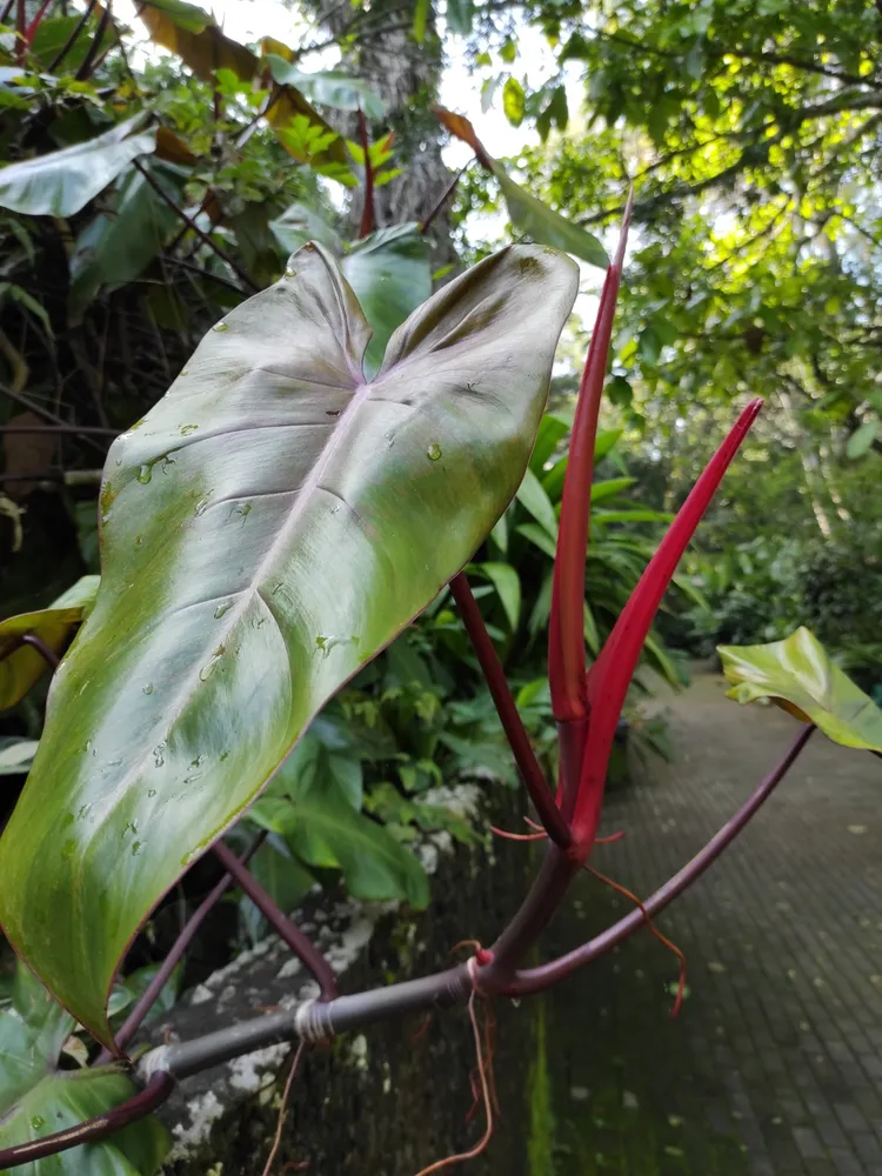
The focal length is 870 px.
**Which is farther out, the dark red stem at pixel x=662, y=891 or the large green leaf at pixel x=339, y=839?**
The large green leaf.

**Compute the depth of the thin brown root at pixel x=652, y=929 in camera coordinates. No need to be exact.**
12 in.

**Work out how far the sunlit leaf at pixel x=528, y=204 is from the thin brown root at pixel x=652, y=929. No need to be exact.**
13 in.

